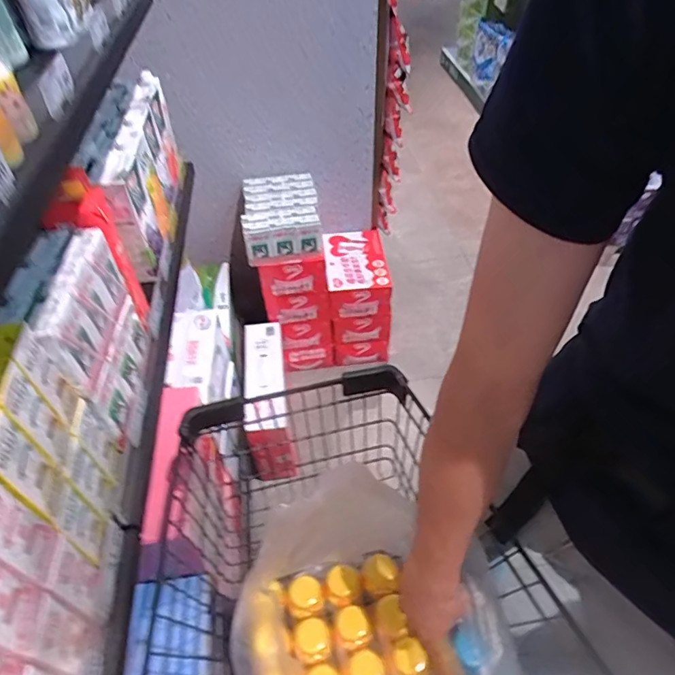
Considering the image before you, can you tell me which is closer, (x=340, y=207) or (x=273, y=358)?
(x=273, y=358)

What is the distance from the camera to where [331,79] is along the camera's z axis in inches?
49.18

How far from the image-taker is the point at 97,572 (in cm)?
50.0

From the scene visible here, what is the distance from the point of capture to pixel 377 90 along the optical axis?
131.0 centimetres

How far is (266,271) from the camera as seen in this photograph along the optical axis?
53.24 inches

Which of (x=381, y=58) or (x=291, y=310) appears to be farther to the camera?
(x=291, y=310)

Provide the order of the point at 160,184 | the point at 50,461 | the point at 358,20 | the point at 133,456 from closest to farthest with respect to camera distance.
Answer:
the point at 50,461, the point at 133,456, the point at 160,184, the point at 358,20

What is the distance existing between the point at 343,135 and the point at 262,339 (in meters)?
0.635

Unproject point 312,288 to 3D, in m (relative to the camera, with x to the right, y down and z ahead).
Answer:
(-0.072, -0.142, 1.418)

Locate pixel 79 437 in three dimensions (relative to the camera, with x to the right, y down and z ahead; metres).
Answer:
(-0.279, 0.108, 0.530)

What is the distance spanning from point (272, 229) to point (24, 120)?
86.4 cm

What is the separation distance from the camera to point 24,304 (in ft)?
1.726

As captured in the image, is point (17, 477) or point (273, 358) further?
point (273, 358)

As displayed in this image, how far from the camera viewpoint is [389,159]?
146.3cm

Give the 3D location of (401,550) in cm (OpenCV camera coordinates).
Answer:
(10.4, 34.5, 79.4)

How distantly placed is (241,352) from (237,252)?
0.368m

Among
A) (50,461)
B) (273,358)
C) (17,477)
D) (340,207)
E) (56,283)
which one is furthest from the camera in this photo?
(340,207)

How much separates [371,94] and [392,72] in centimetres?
7.7

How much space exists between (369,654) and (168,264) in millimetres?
722

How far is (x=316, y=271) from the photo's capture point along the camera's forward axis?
1374 millimetres

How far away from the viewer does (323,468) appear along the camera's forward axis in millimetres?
845

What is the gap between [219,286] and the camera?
4.826 feet

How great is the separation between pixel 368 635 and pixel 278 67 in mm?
1174
